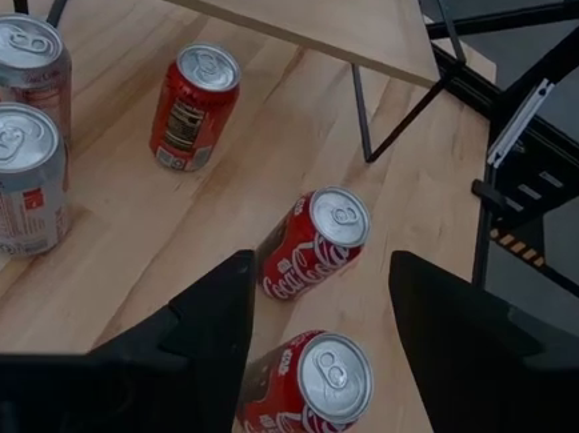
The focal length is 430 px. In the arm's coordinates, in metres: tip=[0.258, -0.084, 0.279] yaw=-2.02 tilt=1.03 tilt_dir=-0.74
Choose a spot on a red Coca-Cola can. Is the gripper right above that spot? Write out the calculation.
Red Coca-Cola can: at (314, 241)
Where the gripper would land: (134, 422)
Gap right in the picture ~ 0.091 m
Gap up in the picture ~ 0.115 m
Picture right, in the arm's axes = (cos(yaw), sin(yaw)) = (cos(-2.02), sin(-2.02)) = (-0.434, -0.901)
Picture up, in the arm's axes = (-sin(yaw), cos(yaw)) = (0.901, -0.434)
Move = gap right * picture right + gap up * picture up = 0.091 * (-0.434, -0.901) + 0.115 * (0.901, -0.434) = (0.064, -0.132) m
Goal = tip + move = (0.258, -0.084) + (0.064, -0.132) = (0.322, -0.216) m
Length of the move = sqrt(0.064**2 + (-0.132)**2) = 0.147 m
Lined up (within 0.02 m)? 0.147 >= 0.02, so no
